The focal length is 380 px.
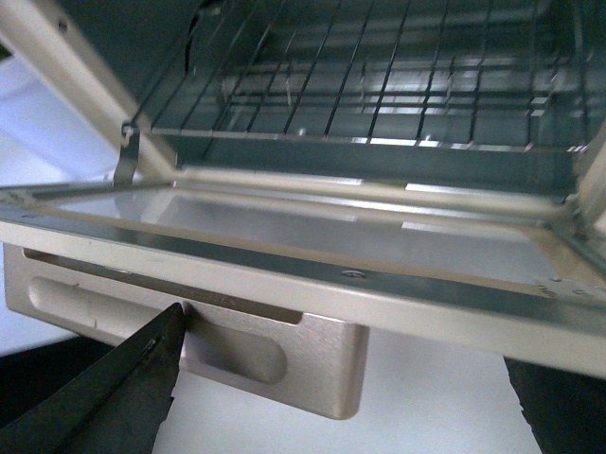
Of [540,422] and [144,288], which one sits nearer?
[540,422]

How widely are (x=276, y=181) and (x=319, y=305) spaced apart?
0.158 meters

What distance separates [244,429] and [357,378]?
148mm

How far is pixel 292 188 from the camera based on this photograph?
230 millimetres

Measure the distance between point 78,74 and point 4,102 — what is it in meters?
0.113

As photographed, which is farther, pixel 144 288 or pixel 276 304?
pixel 144 288

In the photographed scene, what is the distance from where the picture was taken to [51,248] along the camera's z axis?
105mm

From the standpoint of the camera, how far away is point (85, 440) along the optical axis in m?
0.061

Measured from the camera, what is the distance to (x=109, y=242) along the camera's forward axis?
9.6 centimetres

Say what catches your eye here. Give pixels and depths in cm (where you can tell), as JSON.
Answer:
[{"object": "bar handle", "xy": [219, 330], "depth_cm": 9.7}, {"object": "wire rack", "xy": [361, 96]}]

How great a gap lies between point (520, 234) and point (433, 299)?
147mm

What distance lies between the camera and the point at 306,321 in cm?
8.8

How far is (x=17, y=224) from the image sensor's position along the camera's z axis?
0.354 ft

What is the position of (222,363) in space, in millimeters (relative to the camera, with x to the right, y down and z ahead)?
(-21, 34, 98)

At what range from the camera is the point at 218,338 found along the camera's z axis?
9.7cm

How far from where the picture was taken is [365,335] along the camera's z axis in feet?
0.292

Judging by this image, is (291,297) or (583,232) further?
(583,232)

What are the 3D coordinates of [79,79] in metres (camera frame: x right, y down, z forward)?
(-0.128, -0.087, 0.213)
